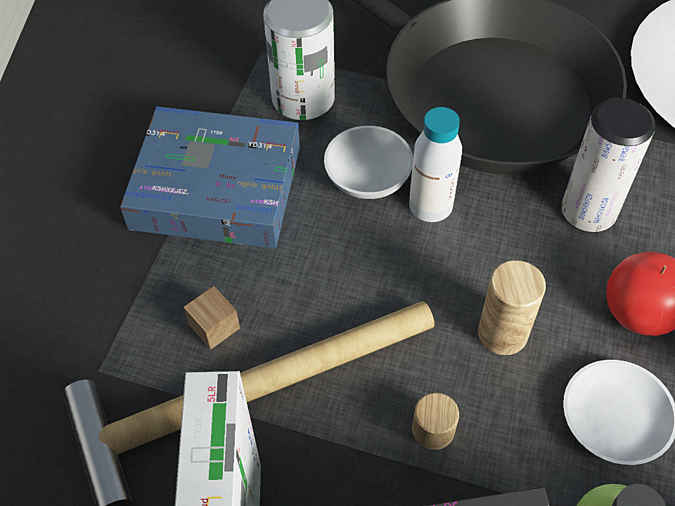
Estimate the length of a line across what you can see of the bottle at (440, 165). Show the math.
True span ≈ 4.1 cm
Endpoints: (413, 161), (459, 168)
Span in pixels = √((459 - 413)² + (168 - 161)²) = 47 px
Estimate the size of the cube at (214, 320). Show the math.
True span ≈ 4.3 cm
Endpoints: (198, 297), (226, 337)
Span in pixels = √((226 - 198)² + (337 - 297)²) = 49 px
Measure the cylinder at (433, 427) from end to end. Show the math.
True span ≈ 4.6 cm
Endpoints: (430, 448), (440, 393)
Span in pixels = √((440 - 430)² + (448 - 393)²) = 56 px
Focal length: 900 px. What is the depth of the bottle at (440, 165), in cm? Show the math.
Depth = focal length × true span / span in pixels = 900 × 4.1 / 47 = 78.5 cm
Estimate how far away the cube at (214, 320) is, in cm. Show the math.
Depth = focal length × true span / span in pixels = 900 × 4.3 / 49 = 79.0 cm
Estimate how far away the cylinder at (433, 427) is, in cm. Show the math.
Depth = focal length × true span / span in pixels = 900 × 4.6 / 56 = 73.9 cm
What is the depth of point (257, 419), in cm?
74.8
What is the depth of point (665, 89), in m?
0.933
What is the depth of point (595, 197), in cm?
80.1
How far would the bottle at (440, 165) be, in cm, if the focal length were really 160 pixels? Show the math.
Depth = focal length × true span / span in pixels = 160 × 4.1 / 47 = 14.0 cm
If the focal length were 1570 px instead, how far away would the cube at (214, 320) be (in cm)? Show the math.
Depth = focal length × true span / span in pixels = 1570 × 4.3 / 49 = 137.8 cm
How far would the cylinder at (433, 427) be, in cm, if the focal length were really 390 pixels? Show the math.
Depth = focal length × true span / span in pixels = 390 × 4.6 / 56 = 32.0 cm
